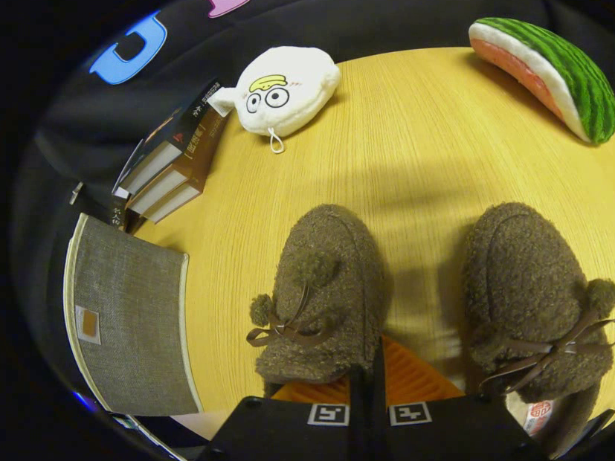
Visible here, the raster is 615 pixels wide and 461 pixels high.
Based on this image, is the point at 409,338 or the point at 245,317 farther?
the point at 245,317

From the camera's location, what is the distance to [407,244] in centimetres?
17.8

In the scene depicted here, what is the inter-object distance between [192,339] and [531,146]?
46.4 centimetres

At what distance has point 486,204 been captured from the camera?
15.5 centimetres

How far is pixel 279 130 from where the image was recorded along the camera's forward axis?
0.306 metres

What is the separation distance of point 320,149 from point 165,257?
256mm

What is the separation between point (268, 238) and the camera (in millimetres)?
260

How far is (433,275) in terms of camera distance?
156 millimetres

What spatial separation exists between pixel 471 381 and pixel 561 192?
19.4 cm

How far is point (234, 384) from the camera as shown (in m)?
0.207

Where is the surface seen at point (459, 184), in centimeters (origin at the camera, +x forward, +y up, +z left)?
(17.5, 4.8, -12.6)

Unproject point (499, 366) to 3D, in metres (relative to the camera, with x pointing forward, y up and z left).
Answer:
(0.070, -0.075, -0.085)

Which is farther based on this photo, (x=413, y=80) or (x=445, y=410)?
(x=413, y=80)

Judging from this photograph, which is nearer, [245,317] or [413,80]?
[245,317]

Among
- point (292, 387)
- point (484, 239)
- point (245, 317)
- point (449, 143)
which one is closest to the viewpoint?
point (292, 387)

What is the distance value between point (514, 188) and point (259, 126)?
30.6cm

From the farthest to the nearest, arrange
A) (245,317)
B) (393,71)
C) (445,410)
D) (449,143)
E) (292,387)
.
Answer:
(393,71) > (245,317) > (449,143) > (292,387) > (445,410)

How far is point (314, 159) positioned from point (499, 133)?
212mm

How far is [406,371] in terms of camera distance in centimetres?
8.9

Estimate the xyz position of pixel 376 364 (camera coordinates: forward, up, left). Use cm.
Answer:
(9.9, -7.5, -3.0)

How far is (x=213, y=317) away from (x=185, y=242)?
15.6 centimetres

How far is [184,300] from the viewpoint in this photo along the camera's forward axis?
293mm

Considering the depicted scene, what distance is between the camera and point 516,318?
0.244ft
